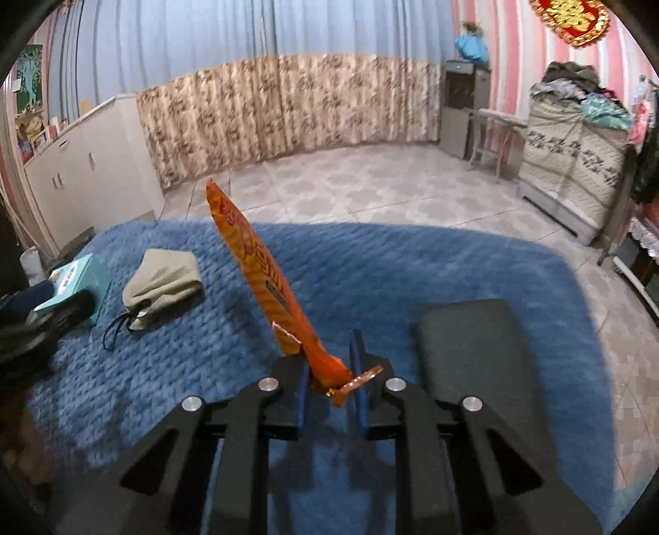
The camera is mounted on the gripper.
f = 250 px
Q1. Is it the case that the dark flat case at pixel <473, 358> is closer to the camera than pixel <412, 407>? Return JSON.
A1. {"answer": false}

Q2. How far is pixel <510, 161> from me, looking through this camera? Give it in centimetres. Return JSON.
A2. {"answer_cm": 169.2}

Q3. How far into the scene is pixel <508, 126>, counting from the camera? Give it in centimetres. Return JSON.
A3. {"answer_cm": 153.7}

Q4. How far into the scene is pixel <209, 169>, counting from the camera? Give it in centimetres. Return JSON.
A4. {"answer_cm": 193.2}

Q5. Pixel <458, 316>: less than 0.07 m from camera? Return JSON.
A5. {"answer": false}

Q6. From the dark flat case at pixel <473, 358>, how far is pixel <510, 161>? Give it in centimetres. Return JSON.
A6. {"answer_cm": 240.6}

